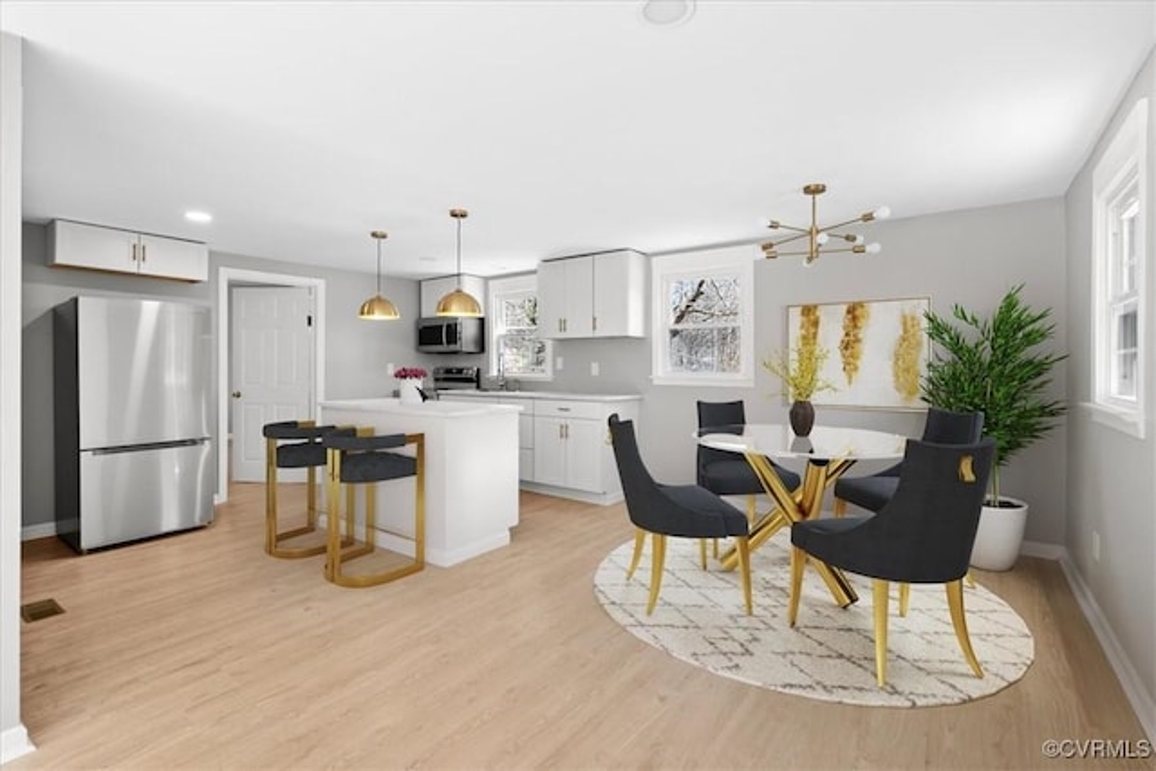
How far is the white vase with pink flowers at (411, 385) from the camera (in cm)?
424.2
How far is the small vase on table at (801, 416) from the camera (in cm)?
317.4
